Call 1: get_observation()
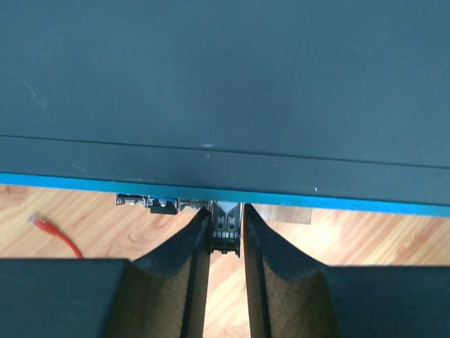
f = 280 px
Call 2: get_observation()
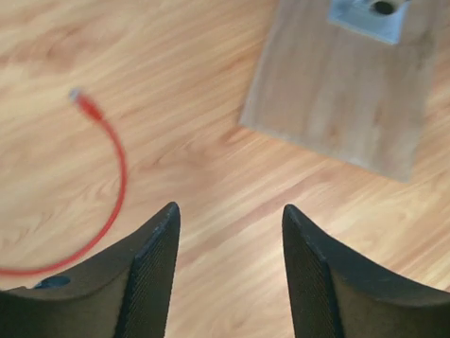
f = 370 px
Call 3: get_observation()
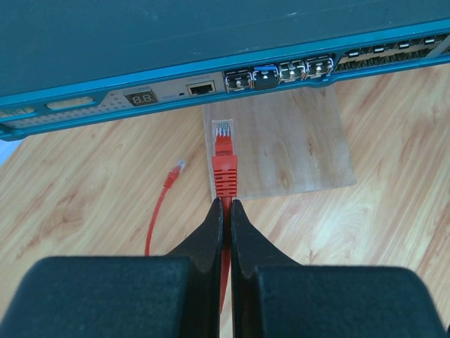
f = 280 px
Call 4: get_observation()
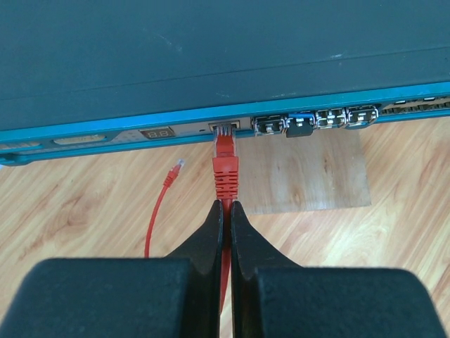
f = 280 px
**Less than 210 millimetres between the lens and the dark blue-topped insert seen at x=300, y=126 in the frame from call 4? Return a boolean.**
true

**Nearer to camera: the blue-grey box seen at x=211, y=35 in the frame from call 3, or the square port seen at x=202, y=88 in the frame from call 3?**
the blue-grey box

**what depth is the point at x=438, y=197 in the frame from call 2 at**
462 millimetres

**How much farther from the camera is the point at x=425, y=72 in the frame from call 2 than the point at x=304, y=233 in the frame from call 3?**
64 millimetres

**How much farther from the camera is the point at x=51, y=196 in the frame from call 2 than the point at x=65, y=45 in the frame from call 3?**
266 millimetres

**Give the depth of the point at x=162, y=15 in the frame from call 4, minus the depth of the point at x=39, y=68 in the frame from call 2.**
-301 millimetres

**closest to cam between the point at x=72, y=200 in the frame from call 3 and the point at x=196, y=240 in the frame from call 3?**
the point at x=196, y=240 in the frame from call 3

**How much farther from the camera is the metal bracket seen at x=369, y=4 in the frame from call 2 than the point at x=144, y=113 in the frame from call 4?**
318 millimetres

